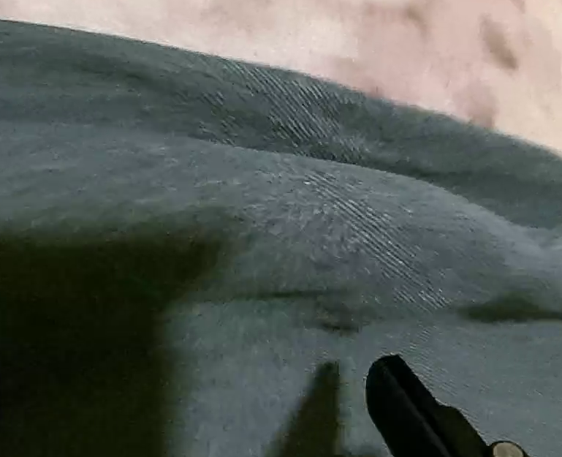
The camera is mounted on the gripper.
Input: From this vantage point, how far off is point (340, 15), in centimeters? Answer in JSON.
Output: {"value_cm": 17}
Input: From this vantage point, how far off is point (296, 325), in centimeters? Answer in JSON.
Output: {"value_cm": 12}
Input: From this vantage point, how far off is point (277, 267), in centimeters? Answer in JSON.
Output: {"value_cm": 12}
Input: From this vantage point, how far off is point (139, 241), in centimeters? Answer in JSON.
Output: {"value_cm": 11}
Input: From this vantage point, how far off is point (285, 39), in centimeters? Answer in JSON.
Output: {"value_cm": 16}
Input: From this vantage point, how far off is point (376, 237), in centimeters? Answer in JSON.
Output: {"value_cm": 12}
